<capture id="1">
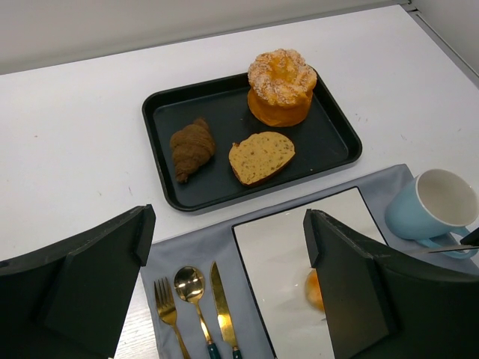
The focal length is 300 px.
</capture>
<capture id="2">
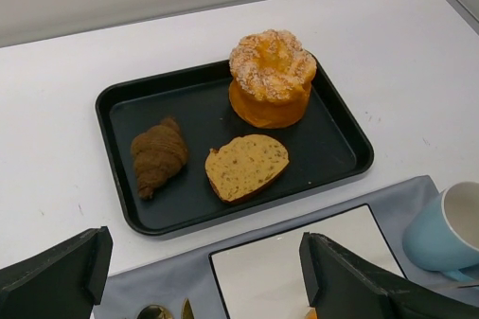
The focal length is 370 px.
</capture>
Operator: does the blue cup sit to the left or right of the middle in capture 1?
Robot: right
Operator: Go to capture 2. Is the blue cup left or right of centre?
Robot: right
